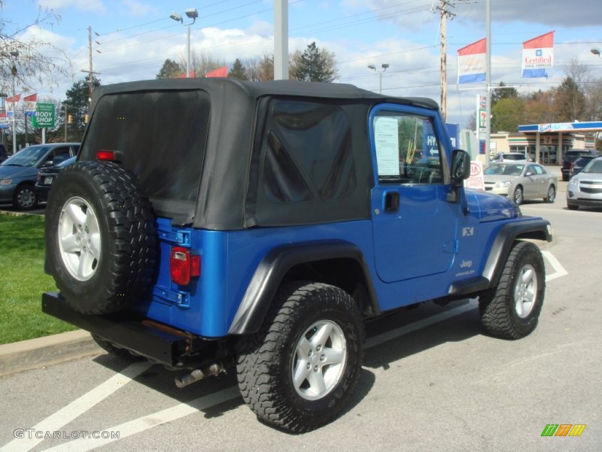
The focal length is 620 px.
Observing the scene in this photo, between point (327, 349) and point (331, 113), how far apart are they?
5.11 feet

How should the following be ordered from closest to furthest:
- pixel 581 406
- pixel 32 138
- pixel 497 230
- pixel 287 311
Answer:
pixel 287 311
pixel 581 406
pixel 497 230
pixel 32 138

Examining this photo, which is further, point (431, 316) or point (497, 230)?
point (431, 316)

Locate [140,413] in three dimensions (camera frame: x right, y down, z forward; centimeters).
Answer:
(-107, 125, 417)

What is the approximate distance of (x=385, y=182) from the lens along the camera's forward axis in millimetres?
4516

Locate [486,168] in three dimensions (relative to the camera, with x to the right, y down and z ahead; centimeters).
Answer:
(685, -214, 2308)

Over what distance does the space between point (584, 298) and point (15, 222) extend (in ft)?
31.5

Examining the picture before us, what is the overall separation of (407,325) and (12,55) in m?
7.81

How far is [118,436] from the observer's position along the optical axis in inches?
151

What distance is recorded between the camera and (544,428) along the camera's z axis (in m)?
4.05

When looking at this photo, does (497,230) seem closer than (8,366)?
No

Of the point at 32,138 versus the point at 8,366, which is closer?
the point at 8,366

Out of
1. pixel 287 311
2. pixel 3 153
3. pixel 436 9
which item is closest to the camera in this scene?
pixel 287 311

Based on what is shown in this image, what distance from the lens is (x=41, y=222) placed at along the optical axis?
11.5 metres

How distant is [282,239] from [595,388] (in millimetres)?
2800

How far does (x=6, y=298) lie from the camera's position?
6.23 m

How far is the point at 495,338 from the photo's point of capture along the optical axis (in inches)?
239

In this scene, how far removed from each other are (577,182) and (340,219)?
17674 mm

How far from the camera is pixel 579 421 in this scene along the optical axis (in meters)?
4.16

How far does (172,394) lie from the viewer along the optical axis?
4531mm

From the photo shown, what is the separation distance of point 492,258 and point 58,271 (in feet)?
11.9

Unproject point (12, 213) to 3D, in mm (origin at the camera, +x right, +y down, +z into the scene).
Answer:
(-6068, -265, 13117)

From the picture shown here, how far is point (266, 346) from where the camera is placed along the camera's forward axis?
367cm
